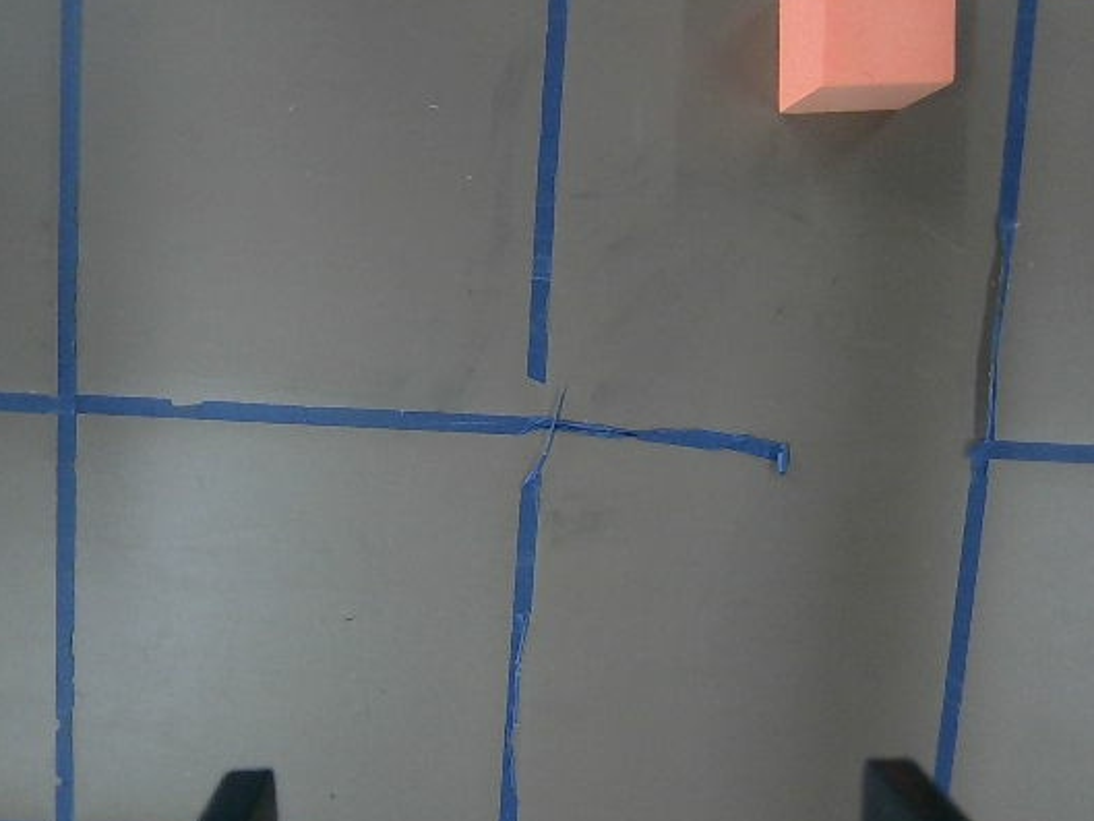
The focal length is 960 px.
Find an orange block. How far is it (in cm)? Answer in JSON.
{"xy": [871, 27], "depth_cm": 42.4}
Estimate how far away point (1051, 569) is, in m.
0.514
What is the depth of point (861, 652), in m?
0.519
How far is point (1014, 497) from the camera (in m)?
0.509
